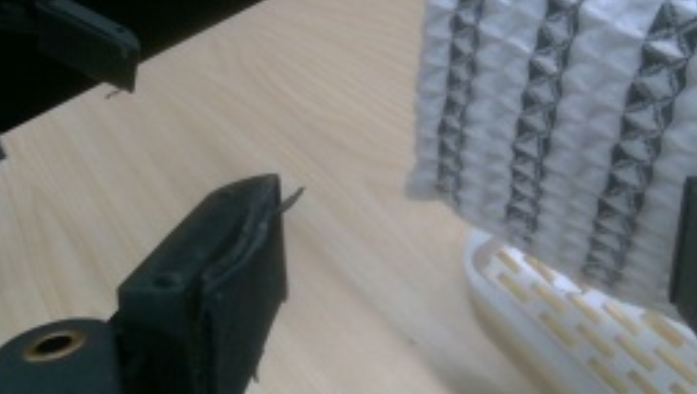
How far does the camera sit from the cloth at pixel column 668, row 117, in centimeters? Looks like 14.2 cm.
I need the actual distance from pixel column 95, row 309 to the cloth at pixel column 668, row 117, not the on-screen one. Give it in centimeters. They're about 33.4 cm apart.
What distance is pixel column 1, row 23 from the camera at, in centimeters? It's about 24.5 cm away.
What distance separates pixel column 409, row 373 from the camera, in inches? Maybe 11.7 in.
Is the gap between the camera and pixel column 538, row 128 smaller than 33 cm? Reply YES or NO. YES.
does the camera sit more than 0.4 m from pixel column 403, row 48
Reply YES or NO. YES.
